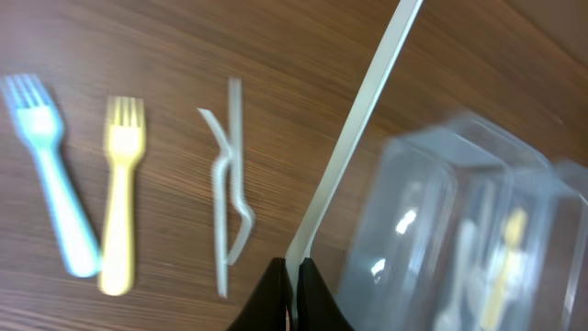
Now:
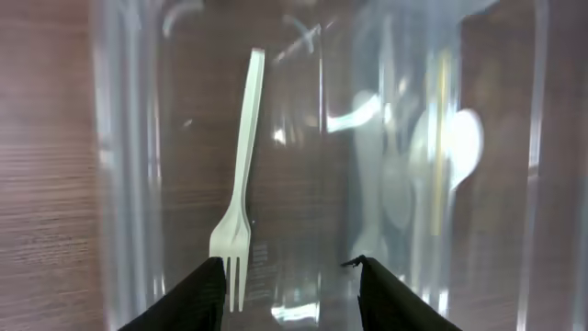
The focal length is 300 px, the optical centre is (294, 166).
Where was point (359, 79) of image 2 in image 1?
[467, 212]
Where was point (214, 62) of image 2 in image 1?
[403, 182]
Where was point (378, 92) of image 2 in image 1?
[478, 225]
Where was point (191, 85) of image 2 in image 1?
[389, 190]
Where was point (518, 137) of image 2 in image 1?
[557, 284]
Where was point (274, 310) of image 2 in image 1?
out of view
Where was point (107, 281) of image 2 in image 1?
hidden
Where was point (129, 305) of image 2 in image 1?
hidden
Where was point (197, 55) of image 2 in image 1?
[396, 176]
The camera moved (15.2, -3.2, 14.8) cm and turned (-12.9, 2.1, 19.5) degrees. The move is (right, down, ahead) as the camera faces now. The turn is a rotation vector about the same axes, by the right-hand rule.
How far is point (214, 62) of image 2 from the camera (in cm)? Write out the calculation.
Same point in image 1: (403, 182)
Lens distortion: small
Corrected for the turn = (403, 182) rotated by (12.9, -2.1, -19.5) degrees = (381, 79)
Shift in x = 381 - 214 = 167 px
Pixels from centre = 381 - 294 = 87 px
Depth = (focal length × move right - pixels from centre × move ahead) / shift = (300 × 15.2 - 87 × 14.8) / 167 = (4560 - 1287.6) / 167 = 3272.4 / 167 = 19.6 cm
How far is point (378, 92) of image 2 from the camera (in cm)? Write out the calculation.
Same point in image 1: (478, 225)
Lens distortion: small
Corrected for the turn = (478, 225) rotated by (12.9, -2.1, -19.5) degrees = (462, 96)
Shift in x = 462 - 378 = 84 px
Pixels from centre = 462 - 294 = 168 px
Depth = (focal length × move right - pixels from centre × move ahead) / shift = (300 × 15.2 - 168 × 14.8) / 84 = (4560 - 2486.4) / 84 = 2073.6 / 84 = 24.7 cm
